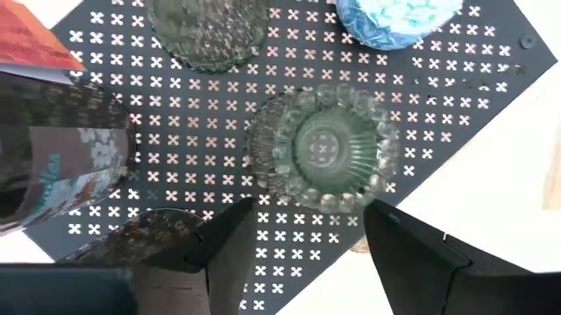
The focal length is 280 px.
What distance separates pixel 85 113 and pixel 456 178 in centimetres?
35.3

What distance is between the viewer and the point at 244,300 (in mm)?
180

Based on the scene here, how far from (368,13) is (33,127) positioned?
14.4 centimetres

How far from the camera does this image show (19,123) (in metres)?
0.09

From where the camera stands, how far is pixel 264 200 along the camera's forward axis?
0.579ft

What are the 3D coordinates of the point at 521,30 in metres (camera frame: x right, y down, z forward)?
(0.152, -0.084, 0.180)

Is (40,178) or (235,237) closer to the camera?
(235,237)

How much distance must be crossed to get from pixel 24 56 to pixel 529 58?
264 millimetres

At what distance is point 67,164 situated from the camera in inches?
4.37

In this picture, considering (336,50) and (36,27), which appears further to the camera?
(336,50)

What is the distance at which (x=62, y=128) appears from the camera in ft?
0.35

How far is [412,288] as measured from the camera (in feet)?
0.24

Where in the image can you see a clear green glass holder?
(320, 149)

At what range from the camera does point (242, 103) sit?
17.2cm

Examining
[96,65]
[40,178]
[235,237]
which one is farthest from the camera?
[96,65]

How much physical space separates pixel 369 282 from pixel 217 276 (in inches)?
12.19

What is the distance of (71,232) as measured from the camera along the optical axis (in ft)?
0.56

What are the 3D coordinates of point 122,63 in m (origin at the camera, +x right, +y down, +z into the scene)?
(-0.095, -0.057, 0.165)
